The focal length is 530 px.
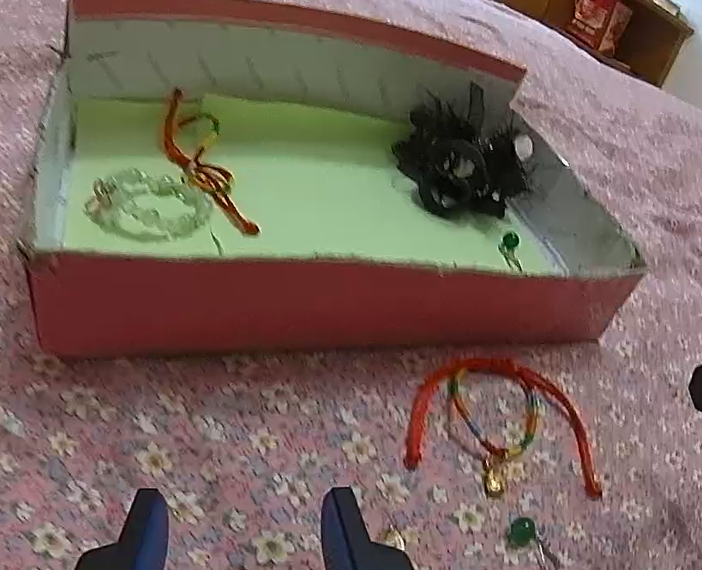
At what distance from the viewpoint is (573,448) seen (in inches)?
8.06

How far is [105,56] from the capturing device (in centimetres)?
23.4

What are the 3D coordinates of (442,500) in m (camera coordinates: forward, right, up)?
(0.168, 0.034, -0.071)

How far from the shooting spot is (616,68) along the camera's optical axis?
185.6 cm

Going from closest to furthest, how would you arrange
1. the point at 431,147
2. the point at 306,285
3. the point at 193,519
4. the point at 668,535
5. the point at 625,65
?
the point at 193,519
the point at 306,285
the point at 668,535
the point at 431,147
the point at 625,65

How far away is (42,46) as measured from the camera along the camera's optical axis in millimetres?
316

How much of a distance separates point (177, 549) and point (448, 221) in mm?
223

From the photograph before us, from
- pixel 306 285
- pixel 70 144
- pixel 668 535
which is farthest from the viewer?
pixel 70 144

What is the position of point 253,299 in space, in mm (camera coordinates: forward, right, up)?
(163, -30, -4)

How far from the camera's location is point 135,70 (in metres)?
0.247

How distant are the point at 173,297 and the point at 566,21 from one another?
2438mm

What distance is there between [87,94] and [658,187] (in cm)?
50.8

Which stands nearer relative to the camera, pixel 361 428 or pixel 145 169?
pixel 361 428

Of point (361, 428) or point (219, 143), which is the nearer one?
point (361, 428)

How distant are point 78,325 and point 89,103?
159 millimetres

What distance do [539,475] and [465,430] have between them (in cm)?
3.7

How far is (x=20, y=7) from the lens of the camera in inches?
14.29

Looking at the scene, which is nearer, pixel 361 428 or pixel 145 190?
pixel 361 428

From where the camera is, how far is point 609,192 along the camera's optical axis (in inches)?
16.64

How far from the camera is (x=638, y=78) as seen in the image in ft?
6.360

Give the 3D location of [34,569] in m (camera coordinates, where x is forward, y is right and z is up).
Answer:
(0.111, -0.086, -0.078)

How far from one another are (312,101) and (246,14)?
68 millimetres

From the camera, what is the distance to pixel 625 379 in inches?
9.92
